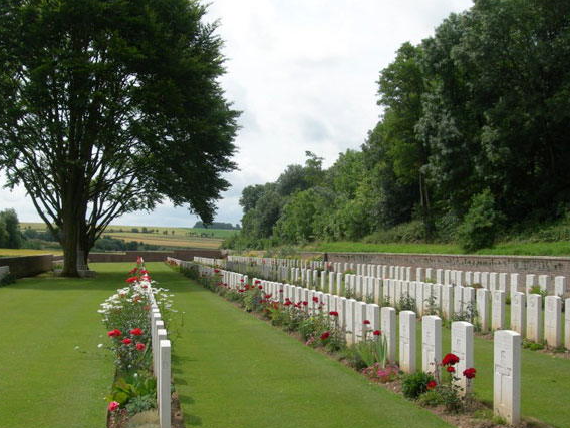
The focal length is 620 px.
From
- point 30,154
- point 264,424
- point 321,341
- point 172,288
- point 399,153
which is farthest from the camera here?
point 399,153

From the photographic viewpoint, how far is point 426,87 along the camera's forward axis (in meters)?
34.4

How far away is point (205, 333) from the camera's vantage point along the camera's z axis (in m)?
11.1

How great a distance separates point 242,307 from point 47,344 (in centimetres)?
644

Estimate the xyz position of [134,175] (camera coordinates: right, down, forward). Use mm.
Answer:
(-7699, -1948, 31660)

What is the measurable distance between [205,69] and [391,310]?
882 inches

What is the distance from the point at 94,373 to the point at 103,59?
69.3 ft

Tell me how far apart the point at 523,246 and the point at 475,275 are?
7.66m

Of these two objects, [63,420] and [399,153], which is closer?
[63,420]

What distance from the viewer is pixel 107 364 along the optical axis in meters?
8.16

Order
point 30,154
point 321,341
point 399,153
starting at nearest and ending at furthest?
point 321,341 → point 30,154 → point 399,153

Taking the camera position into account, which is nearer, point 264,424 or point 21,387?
point 264,424

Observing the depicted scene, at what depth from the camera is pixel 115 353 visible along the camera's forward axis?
7.74m

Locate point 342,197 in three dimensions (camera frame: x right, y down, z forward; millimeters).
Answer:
(5205, -1428, 55980)

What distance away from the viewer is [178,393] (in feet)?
21.8

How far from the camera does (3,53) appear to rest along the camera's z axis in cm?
2530

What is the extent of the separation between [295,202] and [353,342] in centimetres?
5818

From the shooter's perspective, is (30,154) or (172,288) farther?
(30,154)

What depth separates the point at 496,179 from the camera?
29.4m

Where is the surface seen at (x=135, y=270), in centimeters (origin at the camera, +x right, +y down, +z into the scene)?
(-489, 185, 2011)

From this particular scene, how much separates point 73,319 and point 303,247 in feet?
129

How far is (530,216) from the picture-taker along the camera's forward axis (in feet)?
90.4

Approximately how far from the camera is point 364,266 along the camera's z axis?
25733 mm
